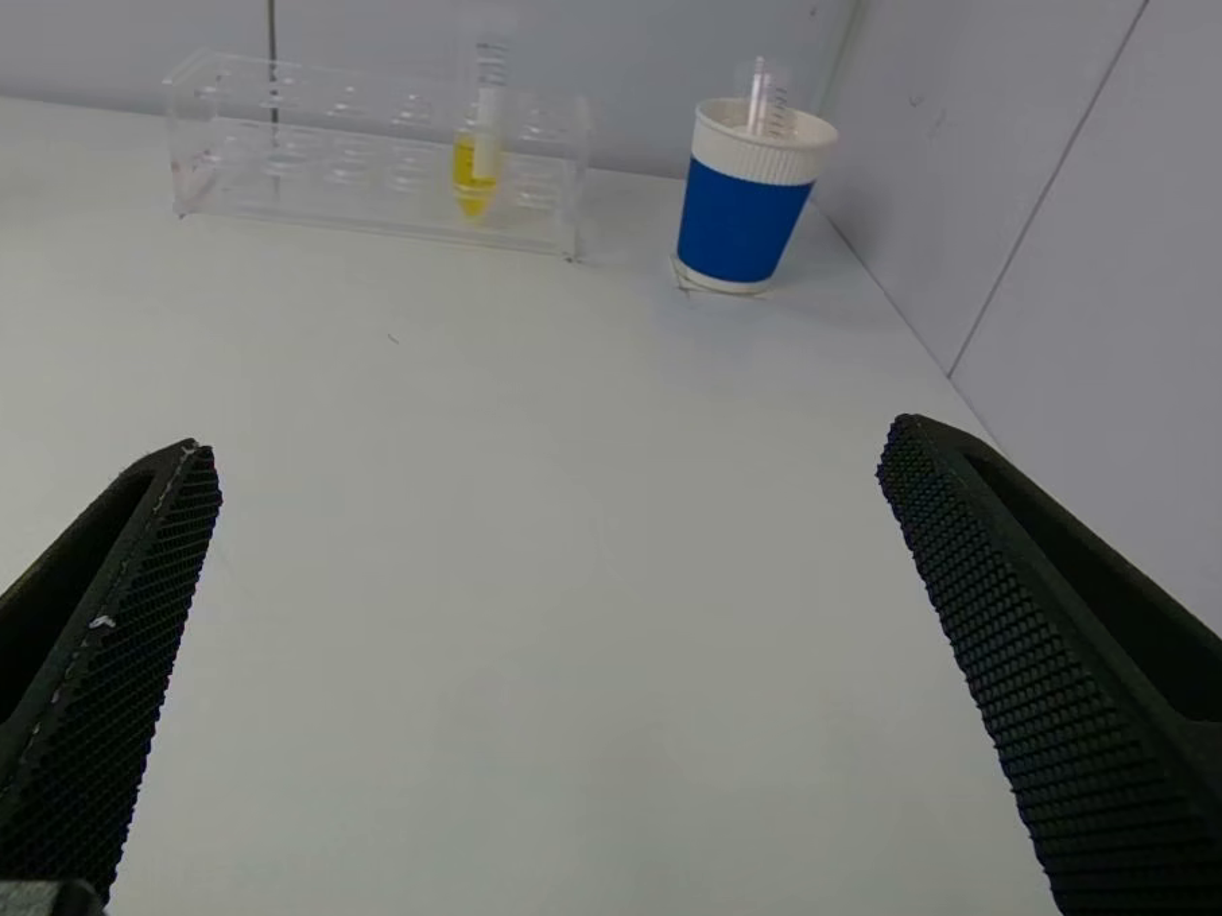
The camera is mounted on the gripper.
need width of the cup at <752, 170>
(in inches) Around 2.5 in, I'd say.
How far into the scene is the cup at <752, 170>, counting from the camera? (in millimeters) 461 mm, roughly.
